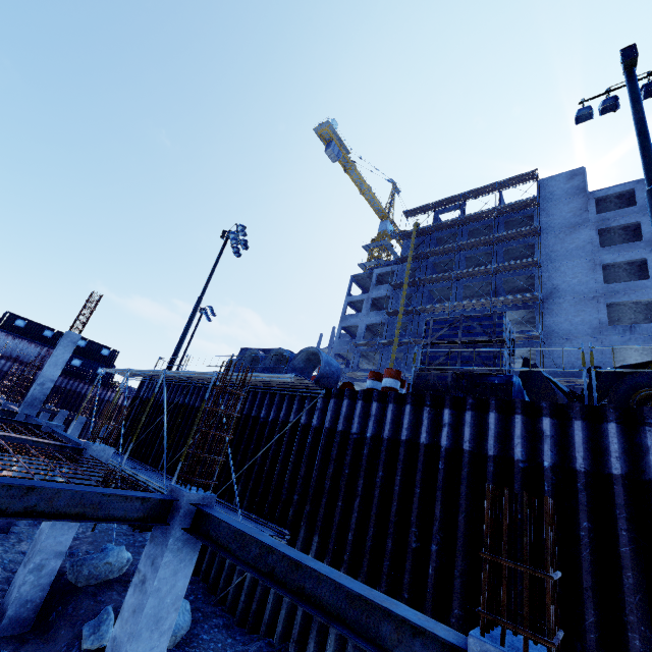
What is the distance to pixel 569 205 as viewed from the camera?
110 feet

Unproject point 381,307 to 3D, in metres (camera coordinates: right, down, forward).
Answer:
(8.03, -2.72, 47.12)

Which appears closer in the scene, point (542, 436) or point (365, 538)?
point (542, 436)

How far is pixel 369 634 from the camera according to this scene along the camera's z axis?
3.19 m

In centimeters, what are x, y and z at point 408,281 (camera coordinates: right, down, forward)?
(980, -530, 3897)

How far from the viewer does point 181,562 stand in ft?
17.1

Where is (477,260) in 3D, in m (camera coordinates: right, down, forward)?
(18.23, -7.92, 39.28)

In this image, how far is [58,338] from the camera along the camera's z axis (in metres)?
41.3

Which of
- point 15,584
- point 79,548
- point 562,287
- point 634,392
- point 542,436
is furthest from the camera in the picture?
point 562,287

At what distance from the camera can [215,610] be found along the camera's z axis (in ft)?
29.3

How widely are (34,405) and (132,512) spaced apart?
48.5ft

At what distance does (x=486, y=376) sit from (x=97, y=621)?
10609 millimetres

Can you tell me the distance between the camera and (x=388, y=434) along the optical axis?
8477 millimetres

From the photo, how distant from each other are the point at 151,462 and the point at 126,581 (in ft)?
20.5

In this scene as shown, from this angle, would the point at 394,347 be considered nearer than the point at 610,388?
No

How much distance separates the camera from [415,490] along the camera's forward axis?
7.46 metres

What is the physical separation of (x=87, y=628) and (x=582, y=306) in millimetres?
36025

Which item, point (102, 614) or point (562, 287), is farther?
point (562, 287)

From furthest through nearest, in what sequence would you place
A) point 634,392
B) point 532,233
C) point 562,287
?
point 532,233, point 562,287, point 634,392

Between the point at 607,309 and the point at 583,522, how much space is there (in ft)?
104

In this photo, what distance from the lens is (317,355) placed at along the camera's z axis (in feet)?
42.4

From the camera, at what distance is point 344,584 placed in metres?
3.42

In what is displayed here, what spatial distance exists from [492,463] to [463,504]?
3.49ft
